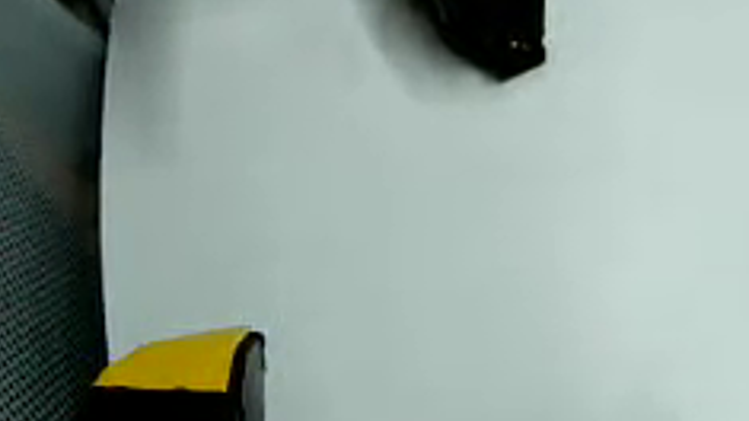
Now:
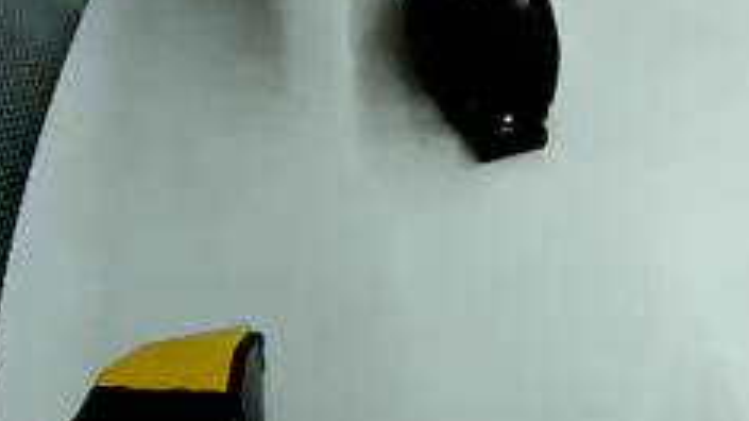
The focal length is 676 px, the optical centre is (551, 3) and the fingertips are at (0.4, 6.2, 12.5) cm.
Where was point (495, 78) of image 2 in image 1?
[501, 15]
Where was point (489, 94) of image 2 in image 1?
[497, 29]
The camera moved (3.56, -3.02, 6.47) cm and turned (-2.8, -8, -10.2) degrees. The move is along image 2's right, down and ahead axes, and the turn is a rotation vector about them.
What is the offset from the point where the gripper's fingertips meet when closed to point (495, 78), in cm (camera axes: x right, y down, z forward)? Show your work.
In image 1: (501, 15)
Lens distortion: small
With the camera's turn undone = (501, 15) rotated by (2.8, 8, 10.2) degrees = (597, -19)
Disparity in x = 597 - 495 = 102 px
Pixels from centre = 597 - 551 = 46 px
Depth = (focal length * move right - pixels from centre * move ahead) / disparity = (676 * 3.56 - 46 * 6.47) / 102 = (2406.56 - 297.62) / 102 = 2108.94 / 102 = 20.7 cm
Right of the camera = (x - centre x) * depth / focal length = (495 - 551) * 20.7 / 676 = -1.7 cm
Down from the camera = (y - centre y) * depth / focal length = (78 - 3) * 20.7 / 676 = 2.3 cm
From the fingertips = (right, down, depth) - fingertips = (-1.7, 2.3, 20.7) - (0.4, 6.2, 12.5) = (-2.1, -3.9, 8.2) cm
Would the fingertips close on that exact spot? no
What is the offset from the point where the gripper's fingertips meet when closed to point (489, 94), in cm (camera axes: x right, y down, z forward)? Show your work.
In image 1: (497, 29)
Lens distortion: small
With the camera's turn undone = (497, 29) rotated by (2.8, 8, 10.2) degrees = (590, -6)
Disparity in x = 590 - 489 = 101 px
Pixels from centre = 590 - 551 = 39 px
Depth = (focal length * move right - pixels from centre * move ahead) / disparity = (676 * 3.56 - 39 * 6.47) / 101 = (2406.56 - 252.33) / 101 = 2154.23 / 101 = 21.3 cm
Right of the camera = (x - centre x) * depth / focal length = (489 - 551) * 21.3 / 676 = -2.0 cm
Down from the camera = (y - centre y) * depth / focal length = (94 - 3) * 21.3 / 676 = 2.9 cm
From the fingertips = (right, down, depth) - fingertips = (-2.0, 2.9, 21.3) - (0.4, 6.2, 12.5) = (-2.4, -3.3, 8.8) cm
Would the fingertips close on that exact spot? no
